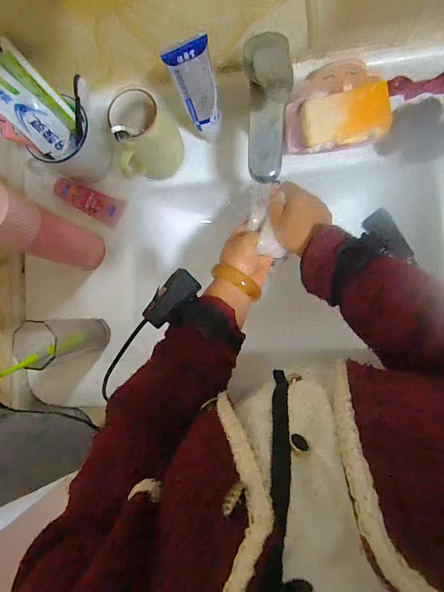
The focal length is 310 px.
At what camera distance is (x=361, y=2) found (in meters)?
0.376

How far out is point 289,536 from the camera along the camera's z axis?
16.7 centimetres

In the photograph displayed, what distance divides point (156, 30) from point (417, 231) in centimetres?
45.2

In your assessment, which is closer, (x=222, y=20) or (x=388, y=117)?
(x=222, y=20)

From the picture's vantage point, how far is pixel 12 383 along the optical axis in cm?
47.7

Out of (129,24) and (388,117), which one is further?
(388,117)

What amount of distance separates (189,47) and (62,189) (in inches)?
11.58

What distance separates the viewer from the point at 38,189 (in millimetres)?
511

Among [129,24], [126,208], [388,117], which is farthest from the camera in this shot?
[126,208]

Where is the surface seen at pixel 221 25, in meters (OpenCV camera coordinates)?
(0.000, -0.333, 0.386)

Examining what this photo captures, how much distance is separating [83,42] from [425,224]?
53.2 cm

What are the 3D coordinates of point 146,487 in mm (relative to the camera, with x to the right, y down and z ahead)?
(-54, 139, 228)

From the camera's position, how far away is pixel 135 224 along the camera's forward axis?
515 millimetres

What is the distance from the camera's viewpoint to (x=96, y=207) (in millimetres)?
506

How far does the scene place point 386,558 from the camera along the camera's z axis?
13.1 centimetres

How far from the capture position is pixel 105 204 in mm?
506

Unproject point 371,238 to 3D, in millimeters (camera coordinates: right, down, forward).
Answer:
(182, -71, 382)

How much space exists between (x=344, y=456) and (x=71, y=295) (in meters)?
0.479

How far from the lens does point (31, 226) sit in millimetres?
351

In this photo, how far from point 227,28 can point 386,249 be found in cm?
33.5

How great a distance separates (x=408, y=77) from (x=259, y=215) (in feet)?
0.919

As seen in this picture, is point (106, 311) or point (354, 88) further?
point (106, 311)

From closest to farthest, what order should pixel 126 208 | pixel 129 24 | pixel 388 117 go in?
pixel 129 24
pixel 388 117
pixel 126 208
